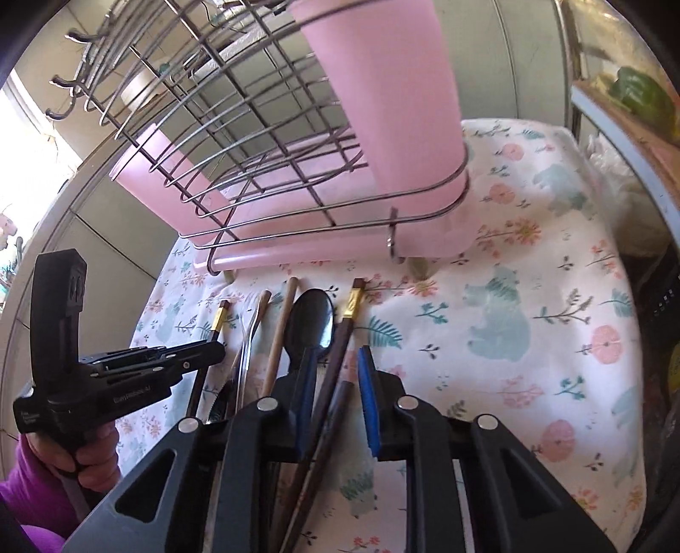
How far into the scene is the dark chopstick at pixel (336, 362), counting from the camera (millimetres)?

approximately 152mm

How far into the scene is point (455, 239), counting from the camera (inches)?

approximately 5.4in

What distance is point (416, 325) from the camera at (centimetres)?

approximately 15.2cm

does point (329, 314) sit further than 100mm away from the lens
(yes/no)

yes

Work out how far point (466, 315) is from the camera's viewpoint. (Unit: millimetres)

approximately 141mm

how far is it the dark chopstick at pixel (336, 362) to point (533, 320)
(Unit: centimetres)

approximately 12.0cm

